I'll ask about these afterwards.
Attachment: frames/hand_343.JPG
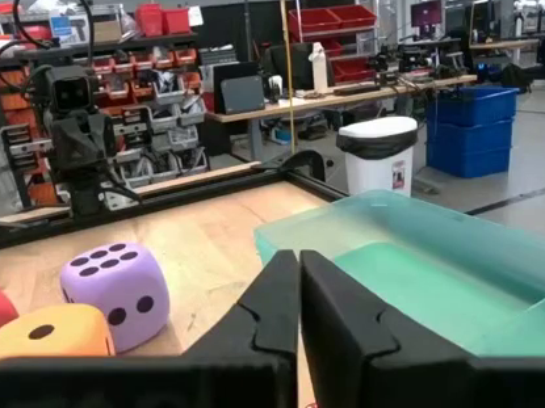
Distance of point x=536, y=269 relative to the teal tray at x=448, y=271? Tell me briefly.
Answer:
Straight-line distance, the teal tray at x=448, y=271 to point x=536, y=269: 0.09 meters.
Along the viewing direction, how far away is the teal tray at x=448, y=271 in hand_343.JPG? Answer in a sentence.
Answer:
By my estimate, the teal tray at x=448, y=271 in hand_343.JPG is 0.46 meters from the camera.
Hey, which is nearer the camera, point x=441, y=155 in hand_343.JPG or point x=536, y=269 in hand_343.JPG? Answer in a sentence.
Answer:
Of point x=441, y=155 in hand_343.JPG and point x=536, y=269 in hand_343.JPG, the camera is closer to point x=536, y=269 in hand_343.JPG.
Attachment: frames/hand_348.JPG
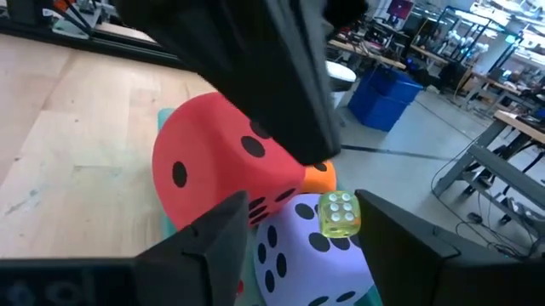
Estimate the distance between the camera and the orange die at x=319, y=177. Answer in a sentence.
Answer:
The camera sees the orange die at x=319, y=177 at a depth of 0.28 meters.
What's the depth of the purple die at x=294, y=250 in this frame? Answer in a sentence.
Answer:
The picture puts the purple die at x=294, y=250 at a depth of 0.20 meters.
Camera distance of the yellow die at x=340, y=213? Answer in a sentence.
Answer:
The camera sees the yellow die at x=340, y=213 at a depth of 0.11 meters.
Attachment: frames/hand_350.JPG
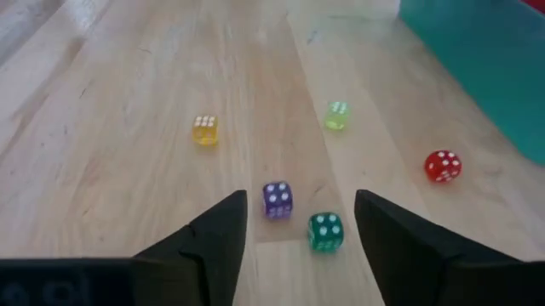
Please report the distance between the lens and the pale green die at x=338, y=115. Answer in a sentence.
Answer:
In camera coordinates, the pale green die at x=338, y=115 has a depth of 0.19 meters.
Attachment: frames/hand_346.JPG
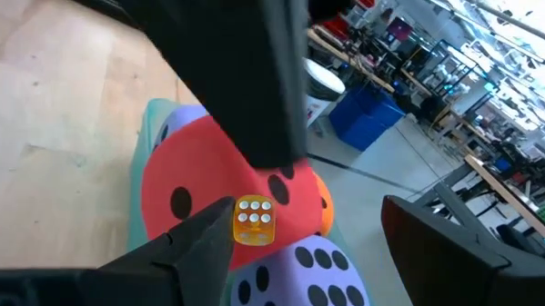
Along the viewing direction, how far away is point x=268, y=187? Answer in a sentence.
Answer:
From the viewpoint of this photo, point x=268, y=187 is 0.15 meters away.
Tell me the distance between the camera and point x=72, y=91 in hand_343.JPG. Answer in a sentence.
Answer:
From the lens, point x=72, y=91 in hand_343.JPG is about 0.55 meters away.
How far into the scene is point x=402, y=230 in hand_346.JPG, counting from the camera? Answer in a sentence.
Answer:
Measured from the camera, point x=402, y=230 in hand_346.JPG is 0.09 meters away.
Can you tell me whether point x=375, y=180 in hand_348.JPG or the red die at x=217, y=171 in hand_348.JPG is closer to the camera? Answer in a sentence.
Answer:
Between point x=375, y=180 in hand_348.JPG and the red die at x=217, y=171 in hand_348.JPG, the one closer to the camera is the red die at x=217, y=171 in hand_348.JPG.
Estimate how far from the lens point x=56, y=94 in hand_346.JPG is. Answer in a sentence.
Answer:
The range from the camera to point x=56, y=94 in hand_346.JPG is 0.31 meters.
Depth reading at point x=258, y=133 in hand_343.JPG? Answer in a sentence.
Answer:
The depth of point x=258, y=133 in hand_343.JPG is 3.16 meters.
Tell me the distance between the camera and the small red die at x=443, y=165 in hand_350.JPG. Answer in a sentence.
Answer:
The small red die at x=443, y=165 in hand_350.JPG has a depth from the camera of 0.16 meters.
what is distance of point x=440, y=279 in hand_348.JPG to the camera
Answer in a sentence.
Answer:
Point x=440, y=279 in hand_348.JPG sits 0.06 meters from the camera.
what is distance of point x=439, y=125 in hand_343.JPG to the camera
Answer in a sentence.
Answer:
The estimated depth of point x=439, y=125 in hand_343.JPG from the camera is 3.67 meters.
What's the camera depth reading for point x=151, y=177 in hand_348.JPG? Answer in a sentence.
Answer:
The depth of point x=151, y=177 in hand_348.JPG is 0.31 meters.
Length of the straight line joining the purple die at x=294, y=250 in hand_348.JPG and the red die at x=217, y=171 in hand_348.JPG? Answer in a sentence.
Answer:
Going straight from the purple die at x=294, y=250 in hand_348.JPG to the red die at x=217, y=171 in hand_348.JPG covers 0.09 meters.
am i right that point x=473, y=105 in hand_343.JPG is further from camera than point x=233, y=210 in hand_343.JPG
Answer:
Yep.
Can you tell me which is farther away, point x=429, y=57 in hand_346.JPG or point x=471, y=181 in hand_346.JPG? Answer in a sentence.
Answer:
Of point x=429, y=57 in hand_346.JPG and point x=471, y=181 in hand_346.JPG, the one sitting further away is point x=429, y=57 in hand_346.JPG.
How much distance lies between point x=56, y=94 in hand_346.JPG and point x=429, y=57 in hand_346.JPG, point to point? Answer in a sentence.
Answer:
Point x=56, y=94 in hand_346.JPG and point x=429, y=57 in hand_346.JPG sit about 6.02 meters from each other.
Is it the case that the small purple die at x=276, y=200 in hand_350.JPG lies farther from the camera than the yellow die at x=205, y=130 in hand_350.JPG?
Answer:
Nope.
